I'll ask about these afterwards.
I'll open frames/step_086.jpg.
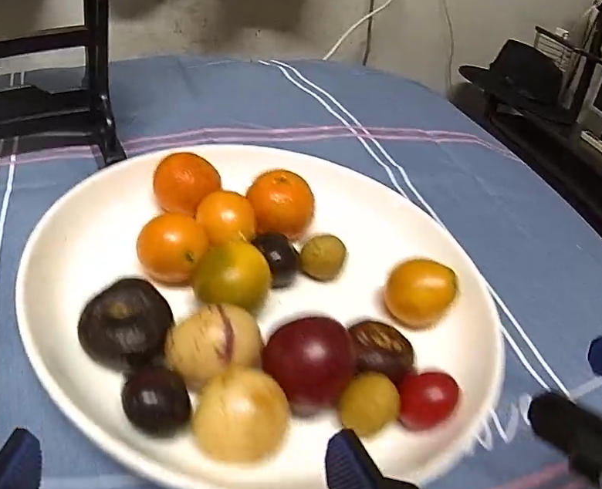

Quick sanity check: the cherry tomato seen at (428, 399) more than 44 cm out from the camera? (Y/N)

N.

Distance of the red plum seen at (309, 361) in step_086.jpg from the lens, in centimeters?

18.8 cm.

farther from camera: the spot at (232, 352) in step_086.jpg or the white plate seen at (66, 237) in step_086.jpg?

The white plate seen at (66, 237) in step_086.jpg.

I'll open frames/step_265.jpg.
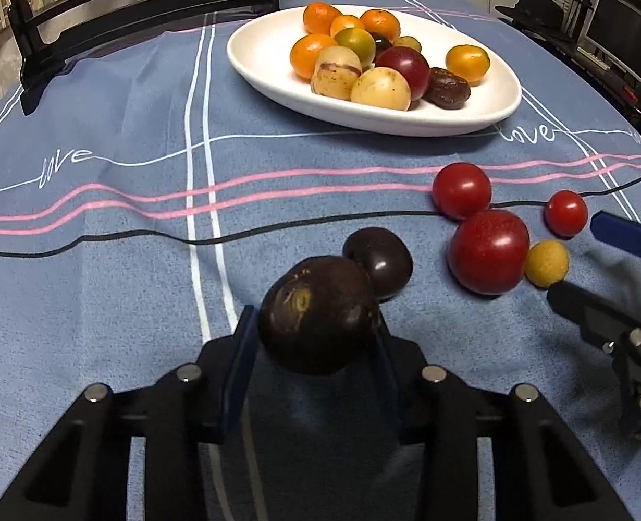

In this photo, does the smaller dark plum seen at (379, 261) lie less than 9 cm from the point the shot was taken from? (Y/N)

N.

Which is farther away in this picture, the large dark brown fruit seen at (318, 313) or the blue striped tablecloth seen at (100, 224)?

The blue striped tablecloth.

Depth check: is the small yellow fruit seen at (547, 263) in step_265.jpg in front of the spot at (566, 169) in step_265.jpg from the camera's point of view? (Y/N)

Y.

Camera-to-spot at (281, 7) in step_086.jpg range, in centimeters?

99.0 cm.

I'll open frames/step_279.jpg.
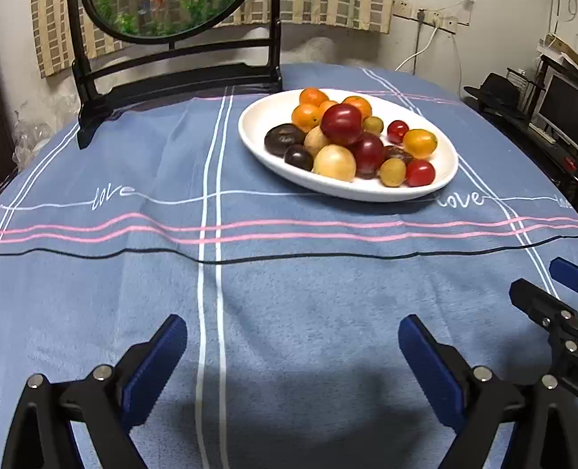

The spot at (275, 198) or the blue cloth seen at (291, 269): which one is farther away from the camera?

The spot at (275, 198).

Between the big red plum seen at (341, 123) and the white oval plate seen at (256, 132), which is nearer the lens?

The big red plum.

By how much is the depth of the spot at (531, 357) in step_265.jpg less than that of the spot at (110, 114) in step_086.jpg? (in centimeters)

19.0 cm.

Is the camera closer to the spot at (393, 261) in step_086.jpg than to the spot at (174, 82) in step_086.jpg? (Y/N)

Y.

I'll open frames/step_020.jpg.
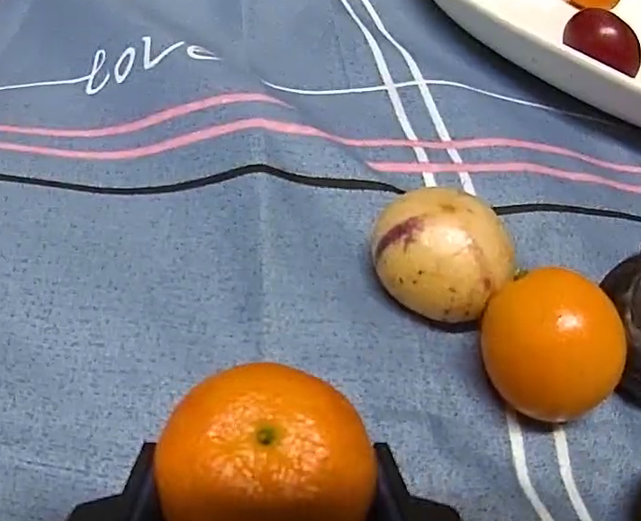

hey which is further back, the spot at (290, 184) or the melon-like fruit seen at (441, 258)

The spot at (290, 184).

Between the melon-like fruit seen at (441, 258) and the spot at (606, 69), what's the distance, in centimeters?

14.0 cm.

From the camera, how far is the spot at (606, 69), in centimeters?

20.5 cm.

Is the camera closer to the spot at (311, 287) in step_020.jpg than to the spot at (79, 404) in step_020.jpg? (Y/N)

N.

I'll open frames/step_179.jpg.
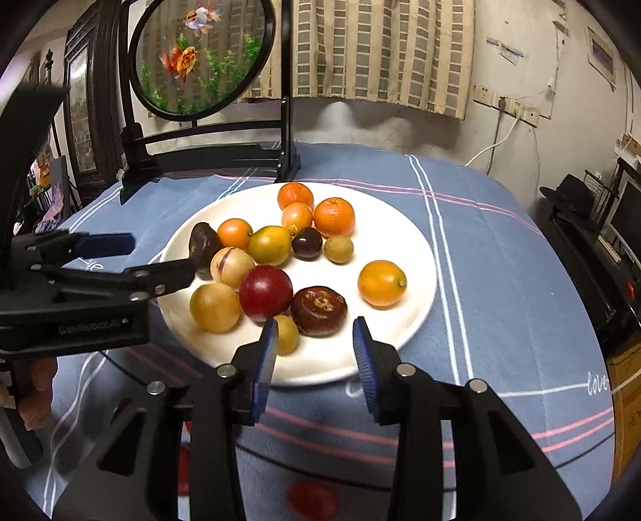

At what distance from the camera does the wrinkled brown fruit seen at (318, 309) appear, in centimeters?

17.1 cm.

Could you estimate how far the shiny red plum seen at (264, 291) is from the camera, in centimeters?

16.7 cm.

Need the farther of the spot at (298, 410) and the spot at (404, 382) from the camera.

The spot at (298, 410).

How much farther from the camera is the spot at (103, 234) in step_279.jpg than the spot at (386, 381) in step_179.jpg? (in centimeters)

12.9 cm.

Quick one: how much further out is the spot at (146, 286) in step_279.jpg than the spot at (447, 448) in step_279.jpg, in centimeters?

7.2 cm.

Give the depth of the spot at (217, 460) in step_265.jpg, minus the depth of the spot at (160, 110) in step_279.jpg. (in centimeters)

-28.8 cm.

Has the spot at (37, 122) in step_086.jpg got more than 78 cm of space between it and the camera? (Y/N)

N.

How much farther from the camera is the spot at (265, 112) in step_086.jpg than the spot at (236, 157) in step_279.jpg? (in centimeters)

14.9 cm.

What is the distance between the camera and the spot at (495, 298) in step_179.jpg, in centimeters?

19.5 cm.

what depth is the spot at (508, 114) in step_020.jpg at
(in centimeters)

22.6 cm.

